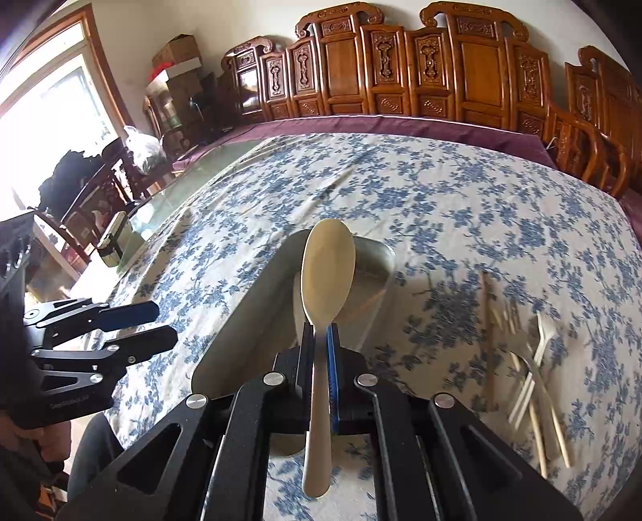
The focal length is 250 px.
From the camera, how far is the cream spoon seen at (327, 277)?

That's 5.5 in.

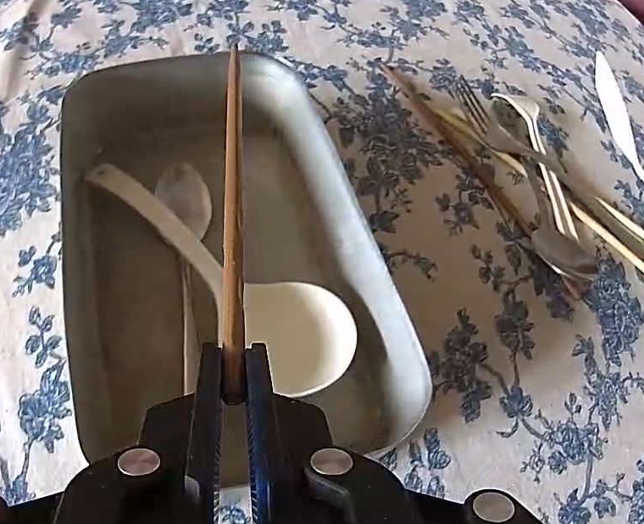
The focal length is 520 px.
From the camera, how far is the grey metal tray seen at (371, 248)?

That's 8.1 in.

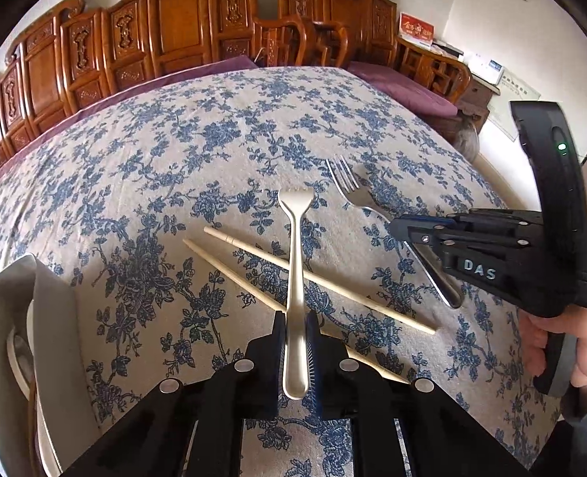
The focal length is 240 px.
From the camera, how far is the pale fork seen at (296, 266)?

That's 5.7 in.

